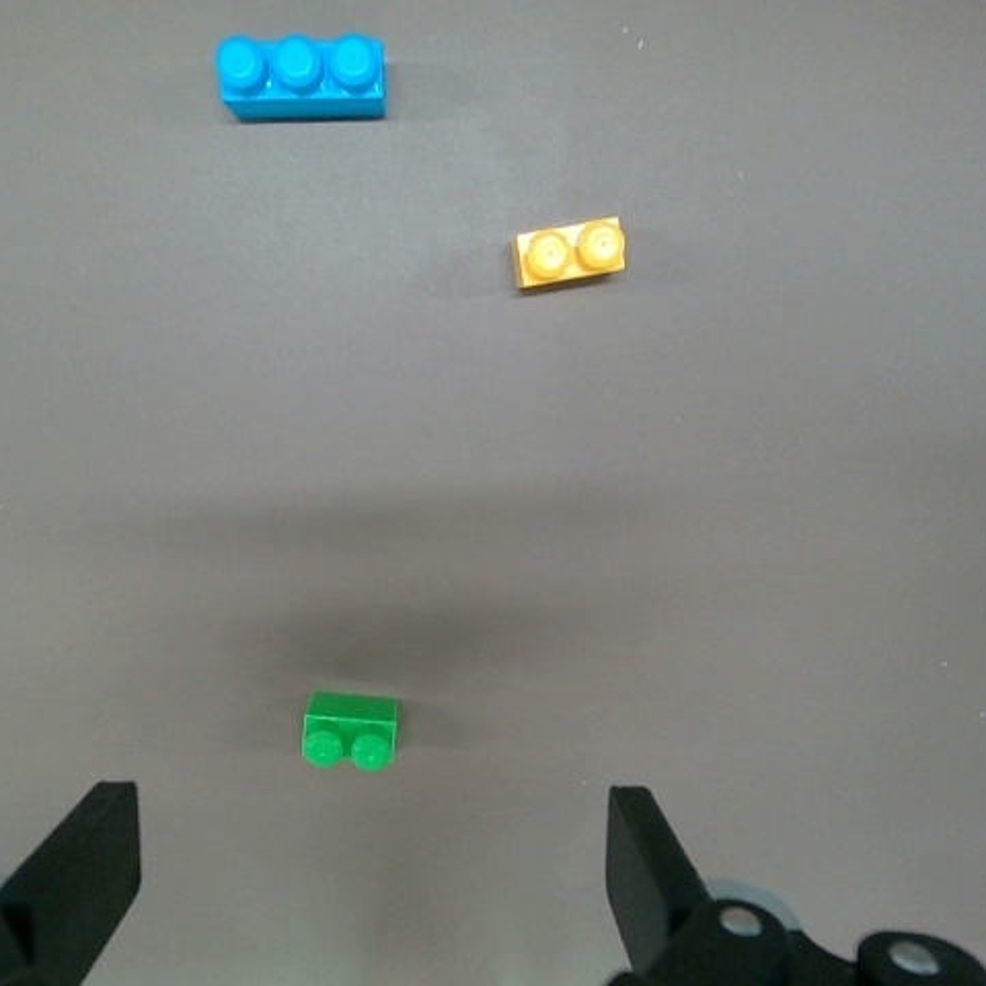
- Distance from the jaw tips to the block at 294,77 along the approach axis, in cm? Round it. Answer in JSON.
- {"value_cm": 31}
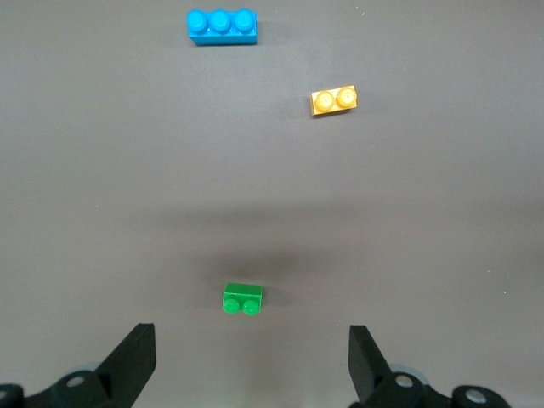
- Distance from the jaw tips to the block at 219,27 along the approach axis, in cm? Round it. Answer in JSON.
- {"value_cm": 31}
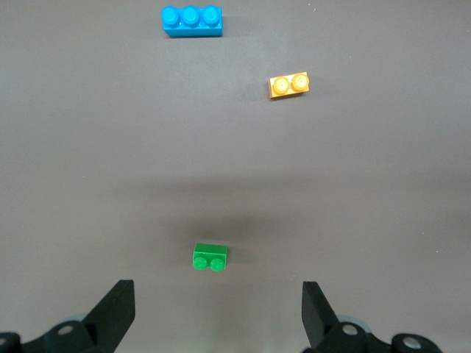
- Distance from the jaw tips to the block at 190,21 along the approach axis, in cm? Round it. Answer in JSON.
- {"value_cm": 31}
